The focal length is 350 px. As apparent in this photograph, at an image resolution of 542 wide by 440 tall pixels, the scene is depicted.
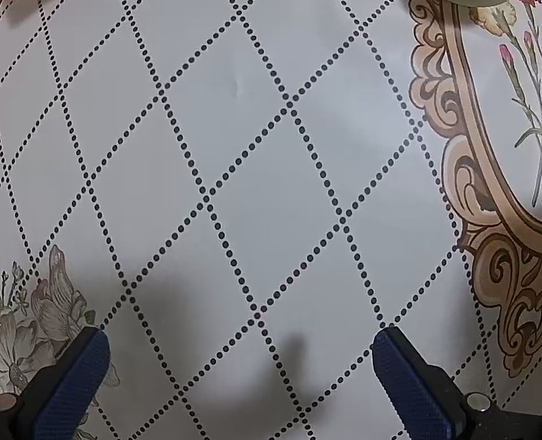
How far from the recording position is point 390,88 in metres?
0.21

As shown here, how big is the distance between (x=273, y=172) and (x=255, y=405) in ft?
0.52

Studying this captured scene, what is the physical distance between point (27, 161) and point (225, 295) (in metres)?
0.19

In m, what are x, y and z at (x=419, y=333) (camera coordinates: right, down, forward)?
(0.106, 0.078, 0.215)

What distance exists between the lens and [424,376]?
0.08 meters

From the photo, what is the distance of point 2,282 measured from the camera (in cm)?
21.6

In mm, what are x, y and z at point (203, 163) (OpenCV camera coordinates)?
(-43, -37, 216)

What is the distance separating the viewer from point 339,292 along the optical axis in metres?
0.22

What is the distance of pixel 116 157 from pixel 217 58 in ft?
0.32

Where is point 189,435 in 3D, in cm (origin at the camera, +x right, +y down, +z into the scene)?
(-5.7, 16.2, 21.4)

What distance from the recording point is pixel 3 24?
0.21m

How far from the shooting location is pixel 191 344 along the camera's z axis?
21.5cm

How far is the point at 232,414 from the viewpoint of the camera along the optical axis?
21.5 cm

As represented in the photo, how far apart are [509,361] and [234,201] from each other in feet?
0.84

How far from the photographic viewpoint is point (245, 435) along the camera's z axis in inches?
8.44

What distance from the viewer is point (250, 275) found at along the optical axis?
216mm

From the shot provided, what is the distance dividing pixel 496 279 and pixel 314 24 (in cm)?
22.8

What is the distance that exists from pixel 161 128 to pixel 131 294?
115 mm
